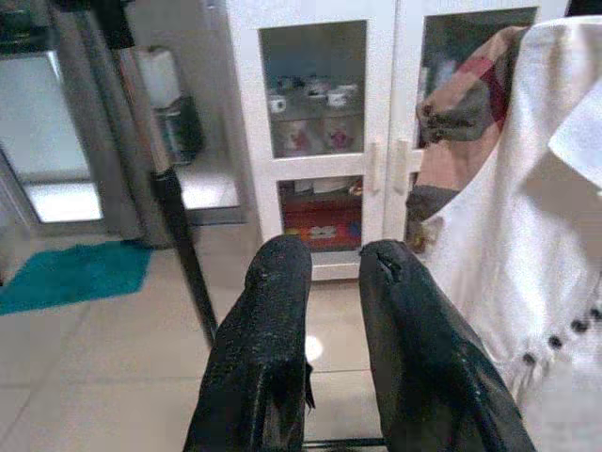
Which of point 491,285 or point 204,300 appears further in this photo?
point 204,300

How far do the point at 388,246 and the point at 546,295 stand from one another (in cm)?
29.4

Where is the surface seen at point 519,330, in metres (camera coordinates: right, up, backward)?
(0.187, -0.090, -0.328)

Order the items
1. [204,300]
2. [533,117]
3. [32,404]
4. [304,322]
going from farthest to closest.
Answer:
[32,404] > [204,300] > [533,117] > [304,322]

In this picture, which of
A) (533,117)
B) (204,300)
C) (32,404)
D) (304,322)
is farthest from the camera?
(32,404)

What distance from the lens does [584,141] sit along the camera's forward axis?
0.249 metres

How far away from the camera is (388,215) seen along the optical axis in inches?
41.54

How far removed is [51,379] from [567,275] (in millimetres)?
1181

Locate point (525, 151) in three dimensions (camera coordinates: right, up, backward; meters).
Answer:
(0.177, 0.062, -0.304)

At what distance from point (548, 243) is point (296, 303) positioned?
1.025 ft

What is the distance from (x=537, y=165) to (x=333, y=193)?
792 millimetres

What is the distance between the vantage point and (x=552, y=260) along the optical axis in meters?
0.310

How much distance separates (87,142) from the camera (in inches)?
43.93

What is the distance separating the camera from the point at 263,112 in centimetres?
90.0

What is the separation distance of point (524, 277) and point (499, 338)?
6.4cm

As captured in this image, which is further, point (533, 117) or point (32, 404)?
point (32, 404)

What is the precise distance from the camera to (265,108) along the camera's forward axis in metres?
0.895

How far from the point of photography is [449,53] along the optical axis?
36.34 inches

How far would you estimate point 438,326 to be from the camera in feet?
0.209

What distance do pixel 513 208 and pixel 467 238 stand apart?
0.054 m

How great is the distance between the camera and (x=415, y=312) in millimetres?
67

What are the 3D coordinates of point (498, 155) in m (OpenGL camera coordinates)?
(0.166, 0.062, -0.325)

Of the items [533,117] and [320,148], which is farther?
[320,148]
